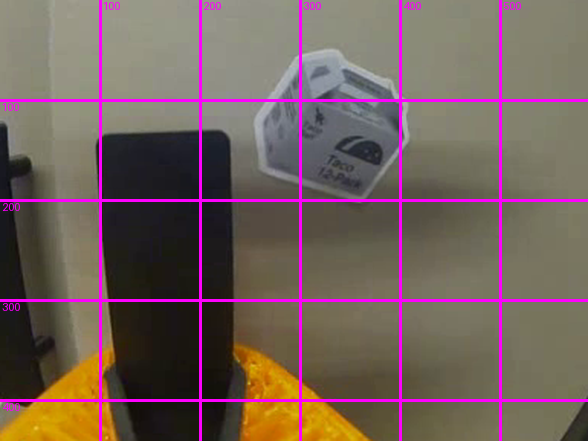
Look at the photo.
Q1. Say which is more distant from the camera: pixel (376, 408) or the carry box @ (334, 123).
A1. pixel (376, 408)

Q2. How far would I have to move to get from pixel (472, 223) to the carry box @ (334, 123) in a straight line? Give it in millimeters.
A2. around 64 mm

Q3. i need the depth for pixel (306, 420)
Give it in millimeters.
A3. around 106 mm

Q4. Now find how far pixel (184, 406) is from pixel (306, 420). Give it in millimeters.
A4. around 39 mm

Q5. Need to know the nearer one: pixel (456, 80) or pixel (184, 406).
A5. pixel (184, 406)

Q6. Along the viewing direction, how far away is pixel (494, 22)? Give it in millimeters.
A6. around 146 mm

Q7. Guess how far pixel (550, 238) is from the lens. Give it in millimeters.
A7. around 171 mm

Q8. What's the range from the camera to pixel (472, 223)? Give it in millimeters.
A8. around 166 mm

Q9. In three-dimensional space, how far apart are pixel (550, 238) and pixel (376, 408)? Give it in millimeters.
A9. around 98 mm

